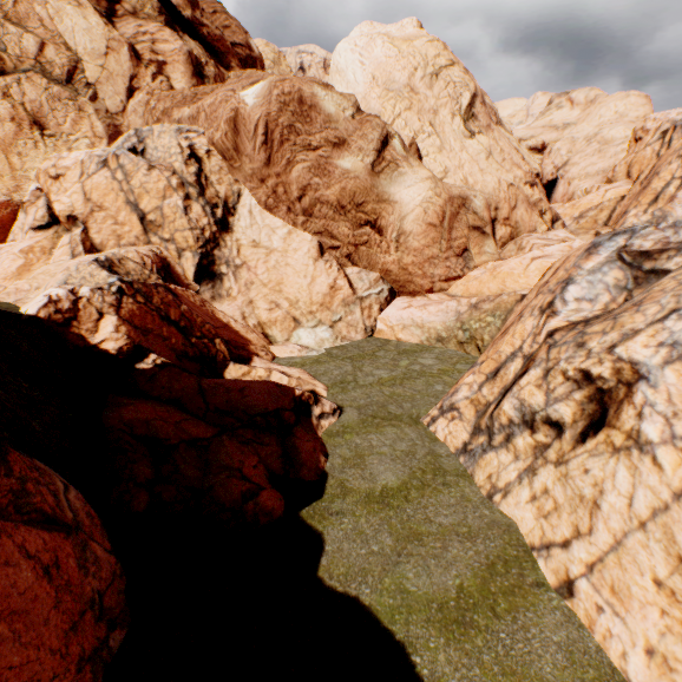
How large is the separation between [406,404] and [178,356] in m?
8.33

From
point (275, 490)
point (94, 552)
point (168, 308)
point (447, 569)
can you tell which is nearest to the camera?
point (94, 552)

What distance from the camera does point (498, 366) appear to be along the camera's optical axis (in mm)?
10915

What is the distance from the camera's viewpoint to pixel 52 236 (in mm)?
21697

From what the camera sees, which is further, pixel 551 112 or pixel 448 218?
pixel 551 112

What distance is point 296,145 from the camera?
70.7 ft

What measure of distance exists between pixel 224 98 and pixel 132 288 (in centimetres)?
1549

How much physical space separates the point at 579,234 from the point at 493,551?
3284cm

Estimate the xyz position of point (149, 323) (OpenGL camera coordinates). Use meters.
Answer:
(-6.27, 0.55, -12.47)

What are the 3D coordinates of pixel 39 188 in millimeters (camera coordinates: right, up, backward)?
(-18511, 9378, -23568)

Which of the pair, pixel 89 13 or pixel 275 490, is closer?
pixel 275 490

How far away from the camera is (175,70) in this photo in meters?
30.5

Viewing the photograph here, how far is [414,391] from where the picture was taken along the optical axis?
1524cm

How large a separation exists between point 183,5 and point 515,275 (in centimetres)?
3607

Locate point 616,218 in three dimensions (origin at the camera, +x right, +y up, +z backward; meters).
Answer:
(25.67, 11.36, -34.82)

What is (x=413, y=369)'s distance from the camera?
1728cm

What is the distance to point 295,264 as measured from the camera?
2189 cm

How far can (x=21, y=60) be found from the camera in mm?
24307

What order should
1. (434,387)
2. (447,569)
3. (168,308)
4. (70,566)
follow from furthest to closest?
(434,387) → (168,308) → (447,569) → (70,566)

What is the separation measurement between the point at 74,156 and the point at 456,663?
2747 centimetres

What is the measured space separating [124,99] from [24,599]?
33049 millimetres

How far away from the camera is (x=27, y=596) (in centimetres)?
454
